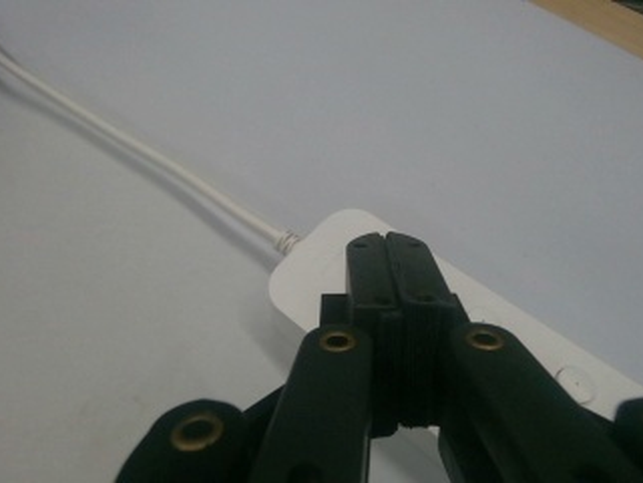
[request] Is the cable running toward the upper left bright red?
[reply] No, that cable is white or cream, not red.
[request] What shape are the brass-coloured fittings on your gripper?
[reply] Round, like small rings
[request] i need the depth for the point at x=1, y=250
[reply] 24.5 centimetres, roughly.
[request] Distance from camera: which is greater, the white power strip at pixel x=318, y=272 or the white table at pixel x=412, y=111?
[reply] The white table lies farther out.
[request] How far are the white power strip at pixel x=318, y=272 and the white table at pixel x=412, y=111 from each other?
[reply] That's roughly 15.8 centimetres.
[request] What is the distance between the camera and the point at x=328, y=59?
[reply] 33.1 centimetres.
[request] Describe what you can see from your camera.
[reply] My dark gripper reaches in from the bottom of the view with its two fingers together. Beyond and beneath it, a white object with a cable coming out of one end lies on a pale, plain surface. A bit of something tan or wood-coloured shows at the top right corner.
